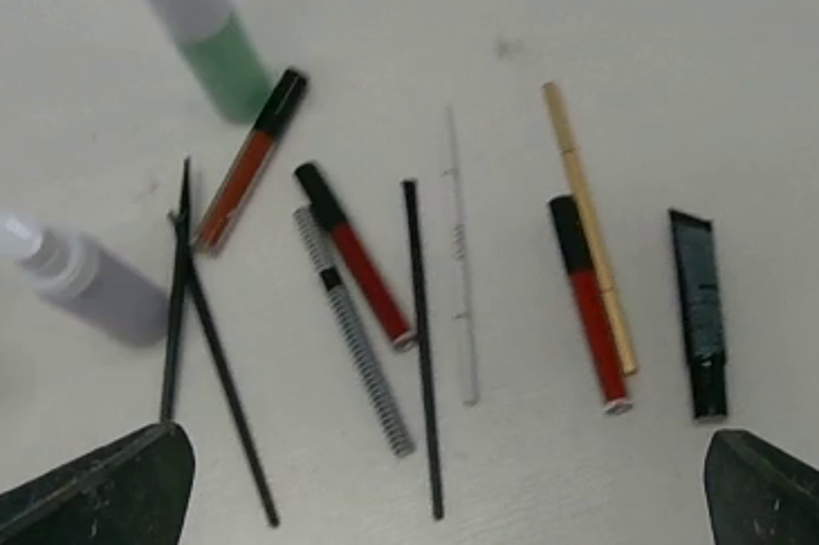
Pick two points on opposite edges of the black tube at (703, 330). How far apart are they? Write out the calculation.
True span ≈ 9.4 cm
Opposite edges: (689, 216), (714, 419)
Span in the image = √((714 - 689)² + (419 - 216)²) = 205 px
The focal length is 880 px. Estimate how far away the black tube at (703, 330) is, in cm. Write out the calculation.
Depth = focal length × true span / span in the image = 880 × 9.4 / 205 = 40.4 cm
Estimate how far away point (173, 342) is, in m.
0.404
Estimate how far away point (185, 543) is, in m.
0.384
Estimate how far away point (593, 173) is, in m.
0.425
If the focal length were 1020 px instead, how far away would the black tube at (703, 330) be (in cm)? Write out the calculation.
Depth = focal length × true span / span in the image = 1020 × 9.4 / 205 = 46.8 cm
